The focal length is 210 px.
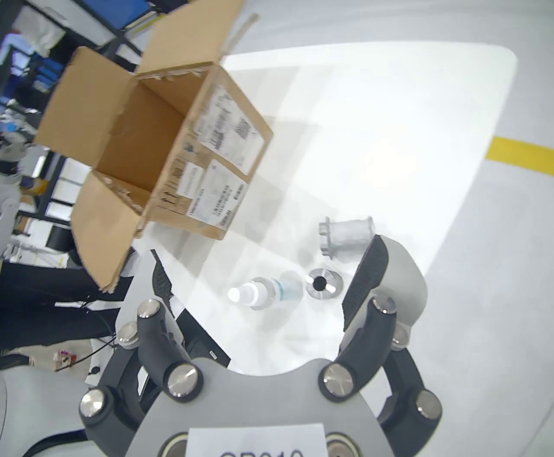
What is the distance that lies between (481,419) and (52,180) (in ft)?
4.02

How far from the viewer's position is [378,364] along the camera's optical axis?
0.07 m

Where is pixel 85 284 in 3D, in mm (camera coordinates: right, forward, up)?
(-797, 889, -231)

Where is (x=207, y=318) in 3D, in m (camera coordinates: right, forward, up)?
(-0.119, 0.403, -0.170)

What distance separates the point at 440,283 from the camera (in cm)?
23.2

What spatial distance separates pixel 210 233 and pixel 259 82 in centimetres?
36.9

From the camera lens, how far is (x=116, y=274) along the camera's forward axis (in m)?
0.28

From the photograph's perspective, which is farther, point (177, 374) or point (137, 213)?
point (137, 213)

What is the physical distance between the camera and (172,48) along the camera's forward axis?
36.8cm

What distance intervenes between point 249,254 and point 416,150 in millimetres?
302

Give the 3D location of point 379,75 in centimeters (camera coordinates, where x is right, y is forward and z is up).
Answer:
(17.7, 31.6, 25.0)

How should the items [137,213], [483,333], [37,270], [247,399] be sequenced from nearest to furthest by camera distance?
[247,399]
[483,333]
[137,213]
[37,270]

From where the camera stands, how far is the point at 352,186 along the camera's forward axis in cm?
30.5

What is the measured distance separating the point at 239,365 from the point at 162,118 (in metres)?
0.56

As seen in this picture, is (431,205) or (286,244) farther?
(286,244)

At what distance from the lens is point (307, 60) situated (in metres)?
0.41

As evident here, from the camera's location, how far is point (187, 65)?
329mm

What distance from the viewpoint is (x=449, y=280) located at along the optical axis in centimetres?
22.8

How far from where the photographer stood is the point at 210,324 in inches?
15.64

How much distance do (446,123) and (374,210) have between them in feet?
0.48

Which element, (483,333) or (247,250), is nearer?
(483,333)

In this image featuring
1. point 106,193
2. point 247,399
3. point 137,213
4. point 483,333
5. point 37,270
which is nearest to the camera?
point 247,399

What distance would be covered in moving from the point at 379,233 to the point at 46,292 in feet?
3.68
